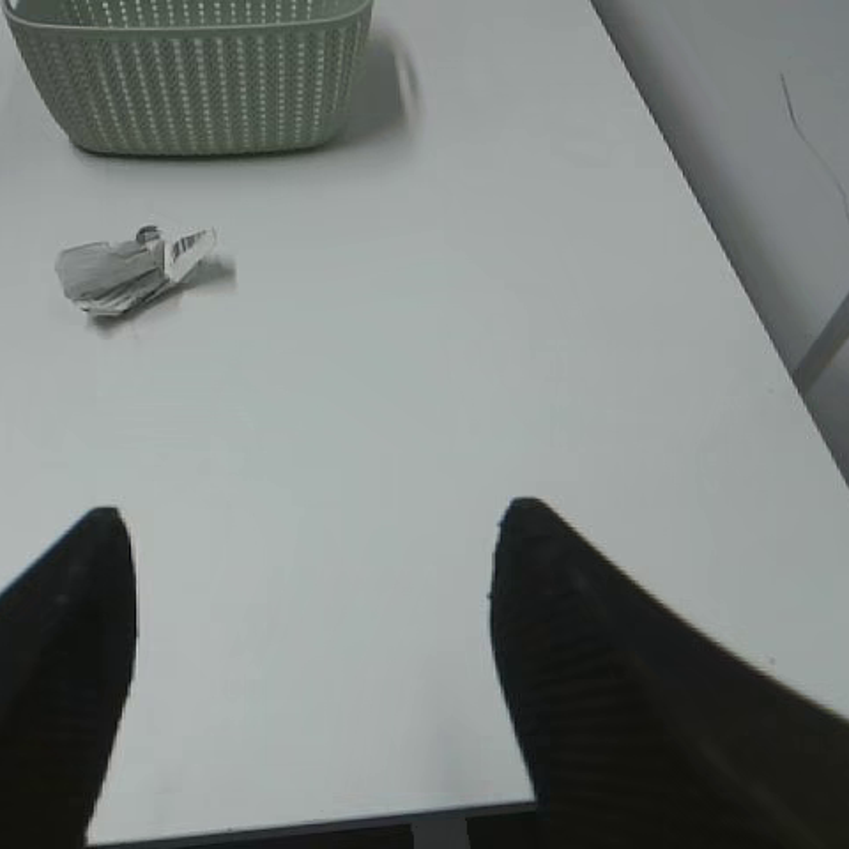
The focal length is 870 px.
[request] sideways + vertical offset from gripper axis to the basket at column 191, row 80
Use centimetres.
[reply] left: 5.7; up: 3.5
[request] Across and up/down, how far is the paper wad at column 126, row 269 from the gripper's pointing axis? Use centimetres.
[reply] left: 8.7; down: 4.6
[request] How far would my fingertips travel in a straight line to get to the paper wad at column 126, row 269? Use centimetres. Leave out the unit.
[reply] 32.7
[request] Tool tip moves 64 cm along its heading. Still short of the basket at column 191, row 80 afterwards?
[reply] Nope
